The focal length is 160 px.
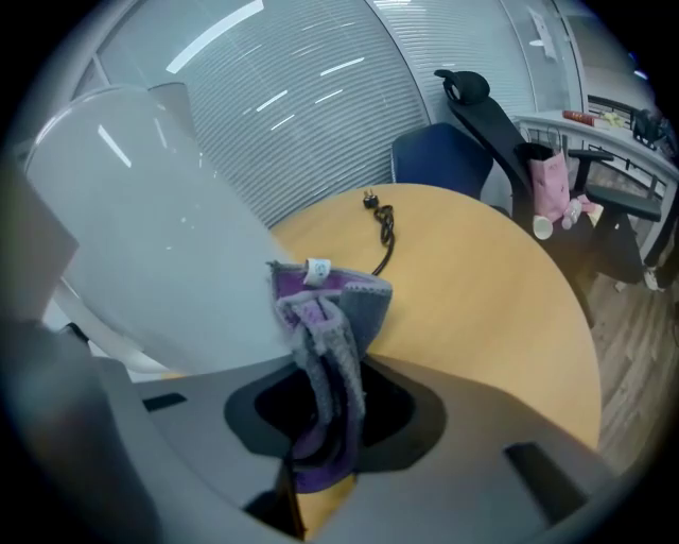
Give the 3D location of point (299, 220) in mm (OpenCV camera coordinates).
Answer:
(-138, -171, 513)

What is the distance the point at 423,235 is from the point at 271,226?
0.658 metres

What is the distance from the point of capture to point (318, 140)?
51.2 centimetres

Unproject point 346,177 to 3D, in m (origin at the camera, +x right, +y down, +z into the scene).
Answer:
(0.023, -0.394, 0.618)

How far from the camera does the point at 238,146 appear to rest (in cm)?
45.8

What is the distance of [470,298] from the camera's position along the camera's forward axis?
11.7 cm

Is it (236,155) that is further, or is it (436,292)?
(236,155)

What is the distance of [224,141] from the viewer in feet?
1.418

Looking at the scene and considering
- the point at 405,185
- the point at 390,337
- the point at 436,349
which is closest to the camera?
the point at 436,349

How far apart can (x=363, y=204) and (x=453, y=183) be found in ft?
1.572

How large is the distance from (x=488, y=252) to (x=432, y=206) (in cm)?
13.1

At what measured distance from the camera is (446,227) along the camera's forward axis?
185 millimetres

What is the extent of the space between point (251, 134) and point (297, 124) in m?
0.176

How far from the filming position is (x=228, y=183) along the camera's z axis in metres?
0.530

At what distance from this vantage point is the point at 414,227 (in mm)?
216

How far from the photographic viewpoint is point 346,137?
520 millimetres

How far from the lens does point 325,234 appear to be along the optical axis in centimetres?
33.6

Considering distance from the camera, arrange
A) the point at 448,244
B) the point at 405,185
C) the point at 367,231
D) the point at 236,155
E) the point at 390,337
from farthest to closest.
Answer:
the point at 236,155
the point at 405,185
the point at 367,231
the point at 448,244
the point at 390,337

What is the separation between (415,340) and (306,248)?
0.907 feet

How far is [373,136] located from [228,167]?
1.958 ft

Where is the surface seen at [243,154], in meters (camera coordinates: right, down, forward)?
(-0.378, -0.454, 0.483)

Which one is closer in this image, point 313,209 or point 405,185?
point 405,185

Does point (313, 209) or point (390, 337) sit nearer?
point (390, 337)
